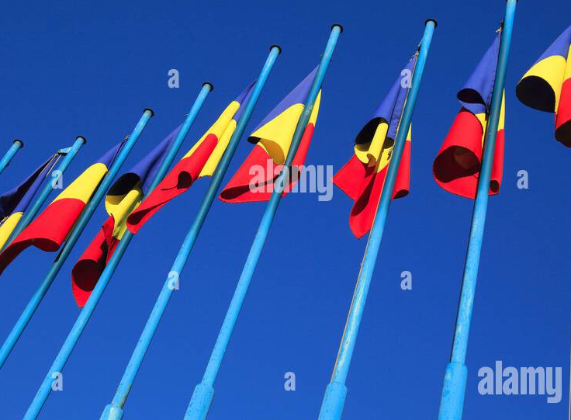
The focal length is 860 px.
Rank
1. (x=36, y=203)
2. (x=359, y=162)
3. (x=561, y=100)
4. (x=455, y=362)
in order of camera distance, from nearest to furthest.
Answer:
(x=455, y=362)
(x=561, y=100)
(x=359, y=162)
(x=36, y=203)

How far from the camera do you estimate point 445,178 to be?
1303 centimetres

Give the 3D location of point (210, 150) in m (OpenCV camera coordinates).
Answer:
(-1.36, -1.07, 15.75)

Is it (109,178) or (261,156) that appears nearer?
(261,156)

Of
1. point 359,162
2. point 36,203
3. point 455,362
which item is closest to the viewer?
point 455,362

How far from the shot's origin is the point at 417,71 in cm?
1499

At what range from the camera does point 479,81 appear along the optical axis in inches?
530

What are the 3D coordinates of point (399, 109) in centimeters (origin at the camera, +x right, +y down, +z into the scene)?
(198, -173, 1496)

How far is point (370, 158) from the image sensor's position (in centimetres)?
1438

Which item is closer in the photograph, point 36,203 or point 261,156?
point 261,156

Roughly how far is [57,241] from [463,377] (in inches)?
331

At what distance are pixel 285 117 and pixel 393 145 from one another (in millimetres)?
2318

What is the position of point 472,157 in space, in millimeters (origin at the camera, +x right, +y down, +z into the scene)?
(2753, -764, 12677)

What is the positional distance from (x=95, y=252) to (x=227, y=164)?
116 inches

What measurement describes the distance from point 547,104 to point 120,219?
7840 millimetres

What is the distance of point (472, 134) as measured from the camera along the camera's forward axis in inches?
501

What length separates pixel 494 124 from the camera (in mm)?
12842

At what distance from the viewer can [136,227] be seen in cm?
1566

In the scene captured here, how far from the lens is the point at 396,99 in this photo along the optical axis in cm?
1503

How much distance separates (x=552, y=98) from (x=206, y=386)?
6.85 meters

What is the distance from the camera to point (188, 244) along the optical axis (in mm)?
14483

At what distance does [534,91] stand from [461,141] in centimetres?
173

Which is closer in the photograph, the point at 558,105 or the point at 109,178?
the point at 558,105
